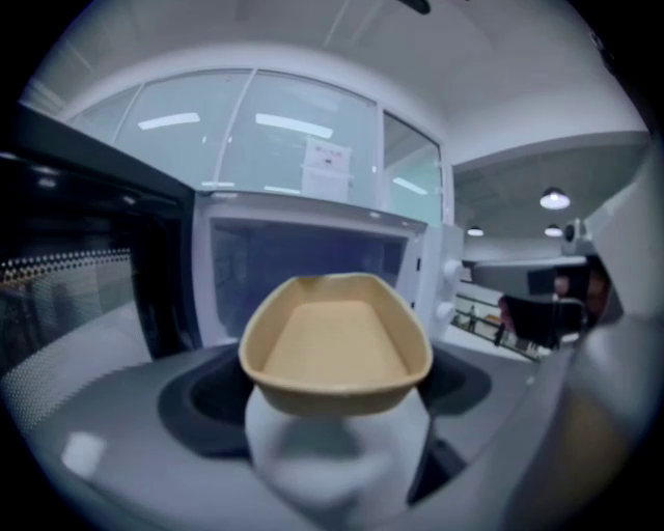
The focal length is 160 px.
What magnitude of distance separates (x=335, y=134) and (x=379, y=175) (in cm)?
44.4

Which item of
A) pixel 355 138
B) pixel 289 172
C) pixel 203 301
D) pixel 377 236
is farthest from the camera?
pixel 355 138

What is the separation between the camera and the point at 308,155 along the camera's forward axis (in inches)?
34.95

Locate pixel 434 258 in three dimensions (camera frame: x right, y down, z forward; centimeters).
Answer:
(16.6, -1.2, 23.2)

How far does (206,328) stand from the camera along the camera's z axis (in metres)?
0.15

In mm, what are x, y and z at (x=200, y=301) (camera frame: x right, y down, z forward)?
(-150, 40, 143)

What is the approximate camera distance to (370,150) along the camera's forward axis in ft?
3.40

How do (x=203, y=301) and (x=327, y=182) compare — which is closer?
(x=203, y=301)

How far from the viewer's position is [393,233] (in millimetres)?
223

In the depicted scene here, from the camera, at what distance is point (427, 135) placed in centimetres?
124.4

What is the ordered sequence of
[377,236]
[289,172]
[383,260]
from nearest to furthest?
[377,236] < [383,260] < [289,172]

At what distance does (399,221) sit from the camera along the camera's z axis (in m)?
0.22

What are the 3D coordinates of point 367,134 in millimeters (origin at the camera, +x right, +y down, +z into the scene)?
(270, -1044, 1010)

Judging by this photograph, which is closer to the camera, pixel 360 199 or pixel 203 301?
pixel 203 301

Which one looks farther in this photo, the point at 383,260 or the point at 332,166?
the point at 332,166

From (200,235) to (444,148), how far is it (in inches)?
90.75

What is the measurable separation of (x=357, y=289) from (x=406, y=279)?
120 mm

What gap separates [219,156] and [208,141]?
0.15 m

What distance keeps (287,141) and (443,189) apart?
159.1 centimetres

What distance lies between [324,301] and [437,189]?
192.4cm

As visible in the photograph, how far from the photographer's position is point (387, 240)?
262 millimetres

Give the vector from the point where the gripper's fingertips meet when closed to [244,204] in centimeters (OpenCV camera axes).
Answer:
(-10.6, -12.1, 4.3)

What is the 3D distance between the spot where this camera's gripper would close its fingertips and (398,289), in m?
0.18

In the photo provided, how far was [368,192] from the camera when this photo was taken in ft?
3.52

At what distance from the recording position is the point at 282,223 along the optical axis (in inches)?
6.88

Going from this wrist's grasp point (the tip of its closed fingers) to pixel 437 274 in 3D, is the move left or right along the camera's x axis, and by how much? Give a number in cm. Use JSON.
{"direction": "right", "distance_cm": 16.2}
